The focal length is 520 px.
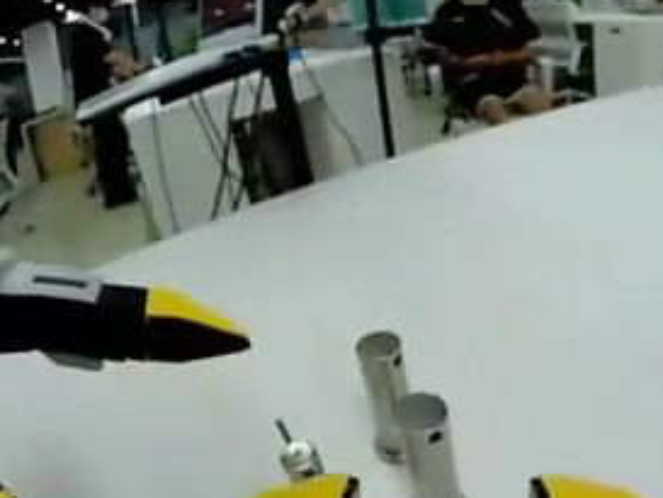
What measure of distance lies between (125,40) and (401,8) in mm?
3466

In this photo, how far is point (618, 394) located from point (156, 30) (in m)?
4.777

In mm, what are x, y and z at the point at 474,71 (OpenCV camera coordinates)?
(659, -847, 2265)

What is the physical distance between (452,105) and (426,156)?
184.5 centimetres

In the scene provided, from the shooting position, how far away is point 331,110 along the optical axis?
6.601ft

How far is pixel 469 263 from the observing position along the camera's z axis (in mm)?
379

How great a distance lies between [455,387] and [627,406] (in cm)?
9.3

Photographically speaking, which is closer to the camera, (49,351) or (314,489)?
(314,489)

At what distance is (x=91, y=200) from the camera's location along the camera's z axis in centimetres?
372.8

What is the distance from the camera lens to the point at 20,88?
422.3 cm

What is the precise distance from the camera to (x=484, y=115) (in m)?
2.140

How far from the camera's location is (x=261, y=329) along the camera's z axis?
357 mm

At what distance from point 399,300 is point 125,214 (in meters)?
3.174

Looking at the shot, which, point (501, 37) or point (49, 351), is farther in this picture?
point (501, 37)

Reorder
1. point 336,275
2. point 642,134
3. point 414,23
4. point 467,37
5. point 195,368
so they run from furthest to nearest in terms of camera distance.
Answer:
point 467,37, point 414,23, point 642,134, point 336,275, point 195,368

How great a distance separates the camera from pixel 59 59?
4361 millimetres

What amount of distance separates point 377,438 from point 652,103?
2.604ft

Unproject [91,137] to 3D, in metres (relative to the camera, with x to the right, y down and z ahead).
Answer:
(-1.781, -0.794, 3.398)

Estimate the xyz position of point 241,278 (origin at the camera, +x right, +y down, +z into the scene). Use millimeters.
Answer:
(-77, 25, 435)

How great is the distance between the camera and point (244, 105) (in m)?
1.912

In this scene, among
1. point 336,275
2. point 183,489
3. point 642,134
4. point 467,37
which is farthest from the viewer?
point 467,37

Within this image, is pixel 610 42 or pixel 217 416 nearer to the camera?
pixel 217 416

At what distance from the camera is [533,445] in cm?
21.5
